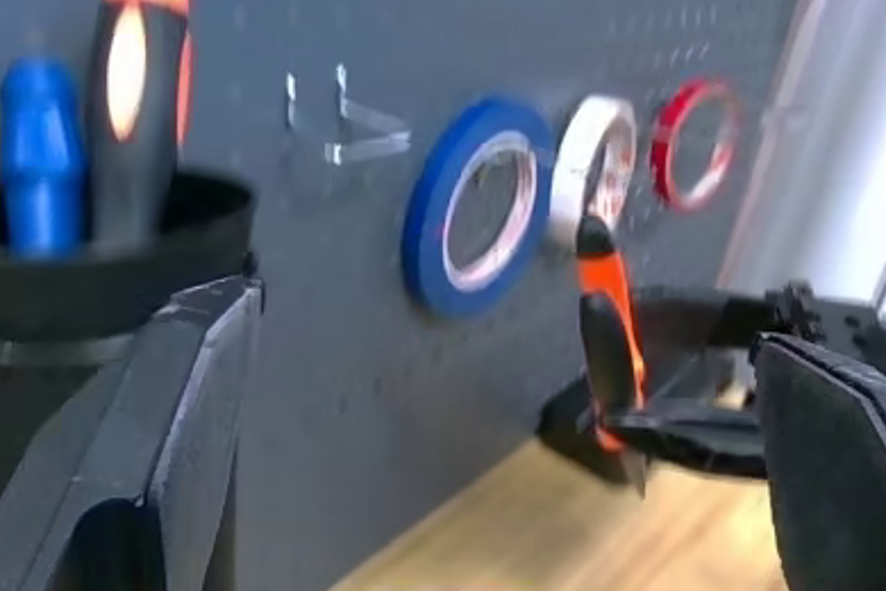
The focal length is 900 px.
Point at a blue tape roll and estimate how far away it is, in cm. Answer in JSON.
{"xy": [494, 128], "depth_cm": 44.2}
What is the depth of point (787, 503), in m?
0.109
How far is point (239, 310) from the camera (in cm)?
11.4
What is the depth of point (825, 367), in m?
0.106
